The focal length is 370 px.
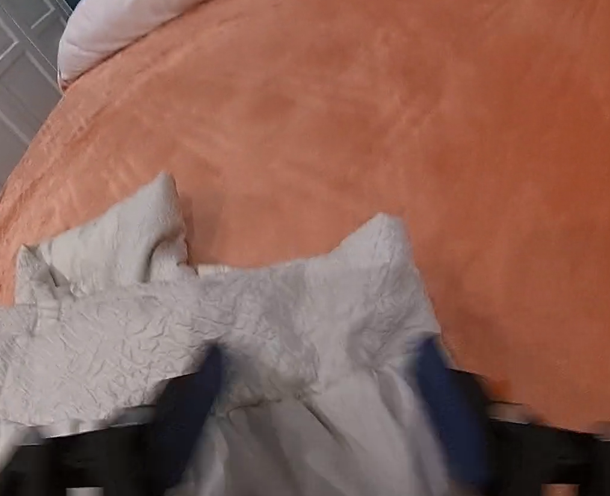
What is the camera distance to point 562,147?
18.3cm

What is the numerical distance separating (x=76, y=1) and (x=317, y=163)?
2253mm

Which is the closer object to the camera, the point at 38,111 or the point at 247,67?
the point at 247,67

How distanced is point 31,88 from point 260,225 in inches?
72.01

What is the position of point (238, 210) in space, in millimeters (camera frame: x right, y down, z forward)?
(-48, -27, 267)

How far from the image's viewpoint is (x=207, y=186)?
0.298 metres

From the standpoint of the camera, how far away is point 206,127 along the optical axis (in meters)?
0.355

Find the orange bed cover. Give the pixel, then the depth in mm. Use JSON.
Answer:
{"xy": [441, 126], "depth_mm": 231}

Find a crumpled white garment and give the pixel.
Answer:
[175,336]

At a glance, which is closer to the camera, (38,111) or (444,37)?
(444,37)

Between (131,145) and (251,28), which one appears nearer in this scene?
(131,145)

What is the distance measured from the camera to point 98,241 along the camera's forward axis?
25.4cm

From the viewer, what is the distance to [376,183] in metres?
0.227

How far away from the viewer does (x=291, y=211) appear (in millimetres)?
244

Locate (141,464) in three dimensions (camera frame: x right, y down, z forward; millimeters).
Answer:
(-36, 46, 64)

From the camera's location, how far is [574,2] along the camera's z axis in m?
0.255

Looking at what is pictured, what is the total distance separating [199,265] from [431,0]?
14.86 inches

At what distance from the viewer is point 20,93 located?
4.045 ft

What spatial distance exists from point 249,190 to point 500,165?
0.176 m
